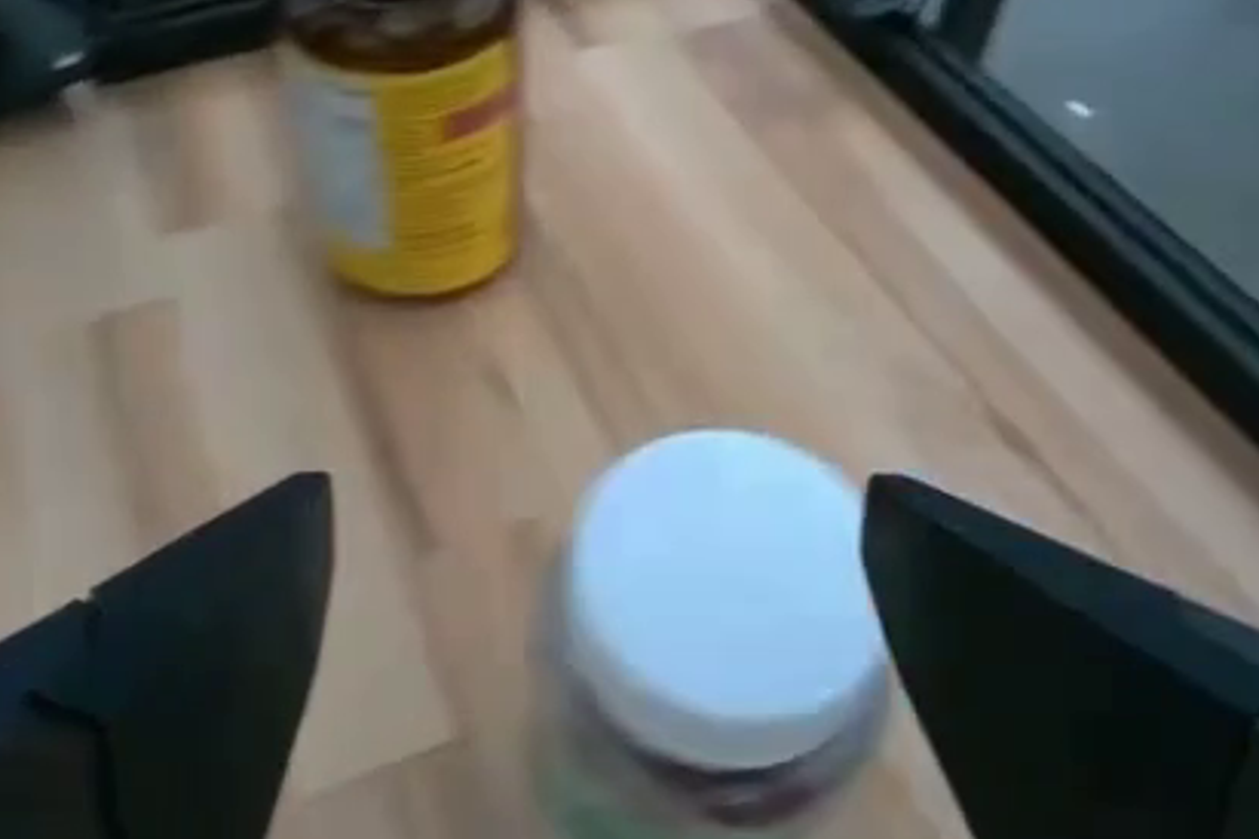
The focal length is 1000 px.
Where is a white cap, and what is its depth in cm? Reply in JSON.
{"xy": [724, 650], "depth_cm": 14.4}
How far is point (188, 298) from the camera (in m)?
0.345
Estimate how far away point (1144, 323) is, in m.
0.328
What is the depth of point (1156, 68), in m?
1.847
